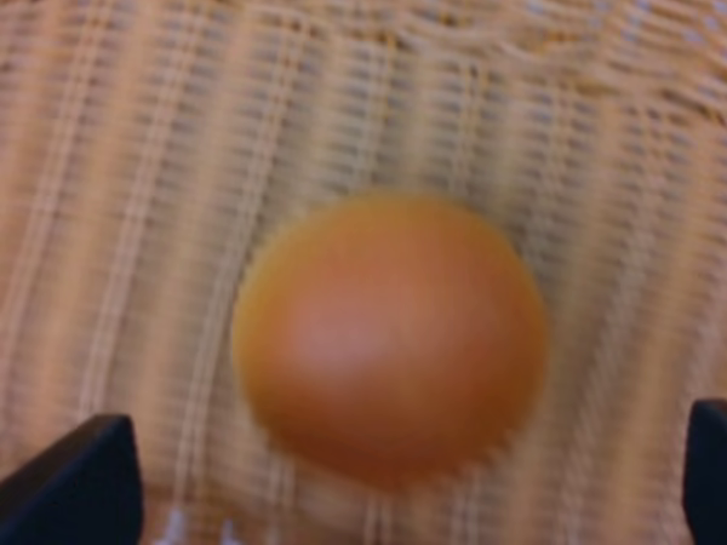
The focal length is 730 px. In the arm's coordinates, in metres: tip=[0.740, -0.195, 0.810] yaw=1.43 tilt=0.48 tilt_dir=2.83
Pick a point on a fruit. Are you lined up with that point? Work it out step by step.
Fruit: pixel (388, 333)
Spot straight below the gripper: (379, 397)
Offset right in the image ≈ -0.001 m
Offset up in the image ≈ 0.017 m
Image right, in the arm's axes = (cos(yaw), sin(yaw)) = (cos(1.43), sin(1.43)) = (0.140, 0.990)
Image up, in the arm's axes = (-sin(yaw), cos(yaw)) = (-0.990, 0.140)
Move = offset right × image right + offset up × image up = -0.001 × (0.140, 0.990) + 0.017 × (-0.990, 0.140) = (-0.017, 0.001) m
New position = tip + move = (0.740, -0.195) + (-0.017, 0.001) = (0.723, -0.194) m
Length of the move = √((-0.017)² + 0.001²) = 0.017 m
Lined up (within 0.02 m)? 0.017 < 0.02, so yes
